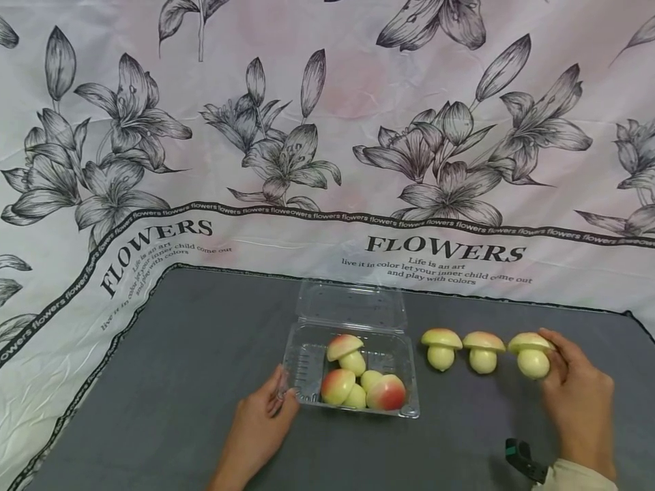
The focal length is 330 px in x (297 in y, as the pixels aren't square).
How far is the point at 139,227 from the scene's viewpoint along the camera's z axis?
0.614 m

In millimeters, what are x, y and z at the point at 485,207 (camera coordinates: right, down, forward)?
(278, -75, 609)

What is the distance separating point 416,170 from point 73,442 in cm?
71.1

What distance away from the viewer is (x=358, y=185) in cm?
59.3

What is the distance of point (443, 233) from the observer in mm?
656

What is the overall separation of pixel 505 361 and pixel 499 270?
0.195 m

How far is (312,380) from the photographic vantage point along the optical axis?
57.2cm

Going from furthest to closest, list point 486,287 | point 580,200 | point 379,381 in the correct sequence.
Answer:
point 486,287 → point 580,200 → point 379,381

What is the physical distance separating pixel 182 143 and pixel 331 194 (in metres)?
0.267

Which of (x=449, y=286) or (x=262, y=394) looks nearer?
(x=262, y=394)

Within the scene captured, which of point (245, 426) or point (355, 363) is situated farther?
point (355, 363)

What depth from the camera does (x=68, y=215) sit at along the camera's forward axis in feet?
1.424

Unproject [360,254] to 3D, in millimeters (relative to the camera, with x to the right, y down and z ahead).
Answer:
(68, 22, 701)

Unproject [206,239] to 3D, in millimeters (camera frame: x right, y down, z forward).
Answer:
(-262, -14, 701)

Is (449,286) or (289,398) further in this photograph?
(449,286)

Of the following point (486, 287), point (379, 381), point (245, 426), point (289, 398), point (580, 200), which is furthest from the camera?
point (486, 287)

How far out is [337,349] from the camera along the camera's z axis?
0.570 meters

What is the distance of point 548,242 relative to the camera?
64.7 centimetres

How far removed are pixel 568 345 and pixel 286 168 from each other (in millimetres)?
518

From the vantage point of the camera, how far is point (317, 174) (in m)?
0.586

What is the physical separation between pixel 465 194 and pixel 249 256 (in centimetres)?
45.0

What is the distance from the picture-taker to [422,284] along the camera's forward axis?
73.1 centimetres

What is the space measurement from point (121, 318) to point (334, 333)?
0.391 m
